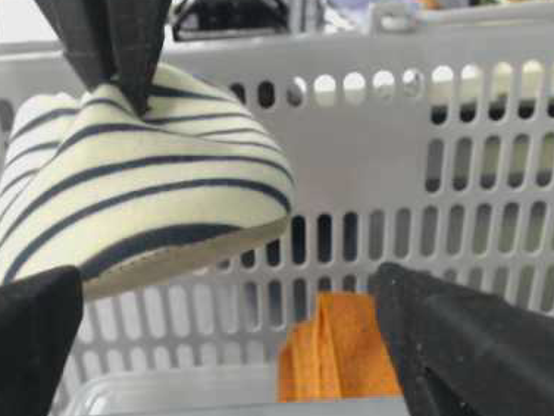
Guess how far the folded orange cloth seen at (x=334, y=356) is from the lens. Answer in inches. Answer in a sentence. The z-distance from the camera to the folded orange cloth seen at (x=334, y=356) is 17.7 inches.
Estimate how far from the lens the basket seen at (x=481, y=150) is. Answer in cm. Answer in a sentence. The basket seen at (x=481, y=150) is at a depth of 50.5 centimeters.
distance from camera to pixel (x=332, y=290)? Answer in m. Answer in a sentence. The z-distance from the camera to pixel (x=332, y=290) is 0.525 meters.
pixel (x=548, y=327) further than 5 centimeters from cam Yes
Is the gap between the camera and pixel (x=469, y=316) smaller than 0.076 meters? No
